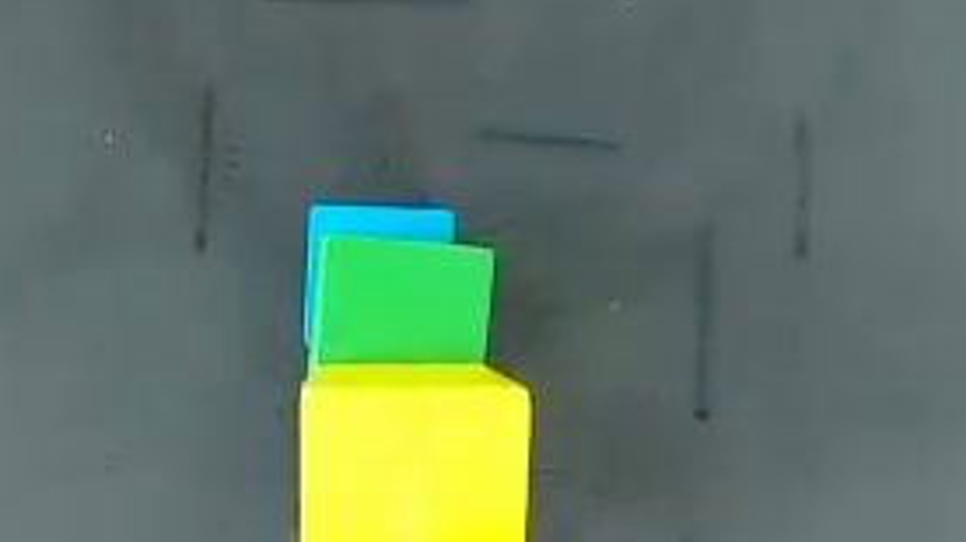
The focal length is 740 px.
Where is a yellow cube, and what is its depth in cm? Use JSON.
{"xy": [411, 449], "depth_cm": 8.6}
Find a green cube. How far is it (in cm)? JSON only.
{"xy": [393, 302], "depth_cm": 11.9}
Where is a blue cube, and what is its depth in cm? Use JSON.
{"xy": [411, 215], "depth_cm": 16.1}
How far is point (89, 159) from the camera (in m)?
0.169
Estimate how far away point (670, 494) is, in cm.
18.5
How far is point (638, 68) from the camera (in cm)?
17.6
